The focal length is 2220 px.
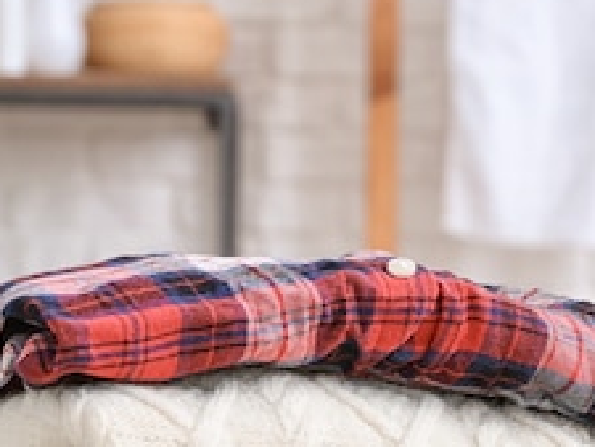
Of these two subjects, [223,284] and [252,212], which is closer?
[223,284]

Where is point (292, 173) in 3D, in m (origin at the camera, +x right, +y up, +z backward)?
(-0.01, 0.07, -3.18)

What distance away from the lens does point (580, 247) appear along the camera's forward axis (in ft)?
10.2

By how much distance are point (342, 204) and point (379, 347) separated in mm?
2334

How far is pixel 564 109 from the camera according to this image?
2998 millimetres

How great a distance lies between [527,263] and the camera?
3.17 meters

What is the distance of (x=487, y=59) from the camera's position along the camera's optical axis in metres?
3.00

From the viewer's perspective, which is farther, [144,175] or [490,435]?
[144,175]

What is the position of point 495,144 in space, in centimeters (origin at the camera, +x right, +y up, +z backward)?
(27, 11, -299)

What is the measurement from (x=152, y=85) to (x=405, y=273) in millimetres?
2076

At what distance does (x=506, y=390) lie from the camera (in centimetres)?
87

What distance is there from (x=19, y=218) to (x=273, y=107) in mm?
391

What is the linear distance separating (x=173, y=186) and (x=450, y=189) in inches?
16.3

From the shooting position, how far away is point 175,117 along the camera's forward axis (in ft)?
10.4

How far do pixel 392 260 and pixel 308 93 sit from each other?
7.67ft

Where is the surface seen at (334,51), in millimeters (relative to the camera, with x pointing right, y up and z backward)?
(53, 246, -3187)

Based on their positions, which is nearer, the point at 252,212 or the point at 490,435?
the point at 490,435

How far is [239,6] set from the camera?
3.19m

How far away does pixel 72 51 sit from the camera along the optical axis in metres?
2.96

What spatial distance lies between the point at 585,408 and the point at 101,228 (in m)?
2.31

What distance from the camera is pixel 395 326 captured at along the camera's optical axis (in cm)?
84
